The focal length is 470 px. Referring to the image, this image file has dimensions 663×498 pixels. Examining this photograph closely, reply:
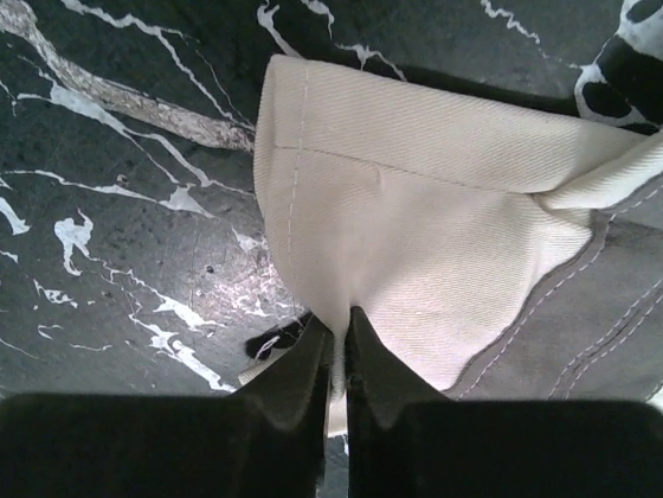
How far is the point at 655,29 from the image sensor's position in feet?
0.325

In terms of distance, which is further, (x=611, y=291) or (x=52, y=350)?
(x=52, y=350)

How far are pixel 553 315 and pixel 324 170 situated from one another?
0.275ft

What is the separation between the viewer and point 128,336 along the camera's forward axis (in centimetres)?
15.6

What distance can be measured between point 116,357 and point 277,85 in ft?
0.370

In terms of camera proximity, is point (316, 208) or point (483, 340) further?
point (483, 340)

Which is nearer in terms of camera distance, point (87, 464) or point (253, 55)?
point (87, 464)

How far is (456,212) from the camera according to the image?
123 millimetres

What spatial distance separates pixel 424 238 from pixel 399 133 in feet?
0.101

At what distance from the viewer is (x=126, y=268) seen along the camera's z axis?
0.138 metres

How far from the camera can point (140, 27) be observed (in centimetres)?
9.9

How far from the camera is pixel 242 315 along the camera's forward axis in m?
0.151

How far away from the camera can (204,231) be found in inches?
5.14

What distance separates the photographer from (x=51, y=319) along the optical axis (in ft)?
0.495

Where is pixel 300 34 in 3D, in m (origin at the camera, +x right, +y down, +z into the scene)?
(-0.007, -0.046, 0.100)

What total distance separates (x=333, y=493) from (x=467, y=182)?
180 mm

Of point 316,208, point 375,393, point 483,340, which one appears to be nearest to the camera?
point 375,393

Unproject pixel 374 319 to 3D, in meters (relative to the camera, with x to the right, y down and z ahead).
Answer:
(0.013, 0.022, 0.142)

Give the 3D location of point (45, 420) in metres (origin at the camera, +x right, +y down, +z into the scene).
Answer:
(-0.020, 0.012, 0.033)

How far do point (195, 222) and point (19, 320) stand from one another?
7.3 centimetres

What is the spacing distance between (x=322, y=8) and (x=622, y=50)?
0.068 m

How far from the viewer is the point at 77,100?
0.108 metres

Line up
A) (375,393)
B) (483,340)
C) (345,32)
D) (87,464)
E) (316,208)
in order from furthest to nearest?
(483,340)
(316,208)
(345,32)
(375,393)
(87,464)
